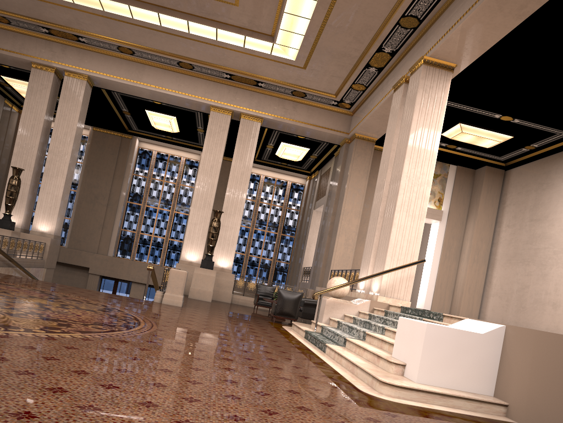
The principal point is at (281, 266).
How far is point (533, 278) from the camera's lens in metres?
14.4

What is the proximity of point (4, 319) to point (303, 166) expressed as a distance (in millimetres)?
18500

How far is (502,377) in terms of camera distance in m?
5.34

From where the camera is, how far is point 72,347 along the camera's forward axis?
4.35m

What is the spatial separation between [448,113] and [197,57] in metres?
7.74

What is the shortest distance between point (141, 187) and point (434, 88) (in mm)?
16059

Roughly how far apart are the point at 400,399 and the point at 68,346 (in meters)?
3.26

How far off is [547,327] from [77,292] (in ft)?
39.5

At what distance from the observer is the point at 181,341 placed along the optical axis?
19.6 ft

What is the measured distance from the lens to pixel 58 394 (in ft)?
9.66

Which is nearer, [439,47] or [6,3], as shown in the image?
[439,47]

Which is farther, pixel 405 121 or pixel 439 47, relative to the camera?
pixel 405 121

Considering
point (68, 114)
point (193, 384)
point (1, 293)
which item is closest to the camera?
point (193, 384)

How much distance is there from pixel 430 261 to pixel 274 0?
10.2 m

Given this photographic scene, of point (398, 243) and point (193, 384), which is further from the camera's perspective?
point (398, 243)

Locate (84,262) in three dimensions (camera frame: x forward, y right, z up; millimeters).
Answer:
(21751, -8851, 213)

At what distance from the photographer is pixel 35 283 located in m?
9.69

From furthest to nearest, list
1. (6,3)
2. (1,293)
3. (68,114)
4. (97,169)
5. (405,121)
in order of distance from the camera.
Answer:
(97,169) > (68,114) > (6,3) > (405,121) > (1,293)

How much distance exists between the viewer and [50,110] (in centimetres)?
1588

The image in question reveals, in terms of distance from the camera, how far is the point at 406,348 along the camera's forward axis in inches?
226

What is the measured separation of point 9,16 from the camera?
1454cm

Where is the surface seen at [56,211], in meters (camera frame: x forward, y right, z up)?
(15.56, -7.22, 1.80)

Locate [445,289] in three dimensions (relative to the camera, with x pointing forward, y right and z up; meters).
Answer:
(17.32, 5.85, -0.79)
